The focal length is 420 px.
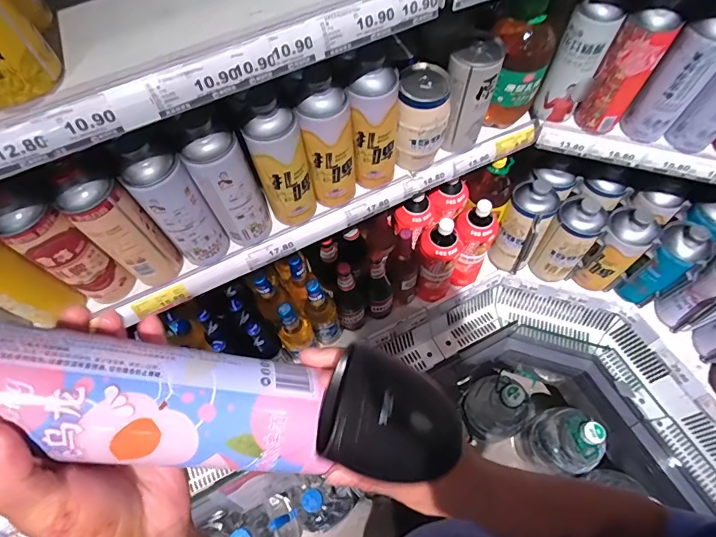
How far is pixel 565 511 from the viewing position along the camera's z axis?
335 millimetres

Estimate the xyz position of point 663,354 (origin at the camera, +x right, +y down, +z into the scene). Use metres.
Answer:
(0.721, 0.203, 0.983)

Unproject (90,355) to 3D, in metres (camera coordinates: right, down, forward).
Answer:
(-0.138, 0.045, 0.216)

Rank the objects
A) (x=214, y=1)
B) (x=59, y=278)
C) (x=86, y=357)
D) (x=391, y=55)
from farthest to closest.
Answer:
(x=391, y=55), (x=59, y=278), (x=214, y=1), (x=86, y=357)

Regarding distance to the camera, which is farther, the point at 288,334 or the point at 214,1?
the point at 288,334

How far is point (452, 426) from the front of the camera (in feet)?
0.79

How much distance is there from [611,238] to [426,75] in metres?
0.56

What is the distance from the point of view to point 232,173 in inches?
22.62

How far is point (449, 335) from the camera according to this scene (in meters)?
1.12

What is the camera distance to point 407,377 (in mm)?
238

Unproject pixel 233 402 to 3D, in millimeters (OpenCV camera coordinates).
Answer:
(-69, 75, 233)

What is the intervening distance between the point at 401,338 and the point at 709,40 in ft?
2.56

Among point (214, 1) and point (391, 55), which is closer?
point (214, 1)

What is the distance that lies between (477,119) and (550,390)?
3.027 ft

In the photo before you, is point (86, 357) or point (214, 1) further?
point (214, 1)

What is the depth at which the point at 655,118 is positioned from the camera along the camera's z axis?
2.404ft

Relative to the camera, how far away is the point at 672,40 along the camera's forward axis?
0.63 metres

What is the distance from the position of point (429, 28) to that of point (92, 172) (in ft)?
1.84

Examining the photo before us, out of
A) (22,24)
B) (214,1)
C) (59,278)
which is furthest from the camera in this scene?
(59,278)

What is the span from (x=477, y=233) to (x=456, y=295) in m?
0.23

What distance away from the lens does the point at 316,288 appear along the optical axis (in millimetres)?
826

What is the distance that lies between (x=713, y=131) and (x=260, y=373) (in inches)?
34.62

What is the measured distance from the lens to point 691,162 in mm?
753
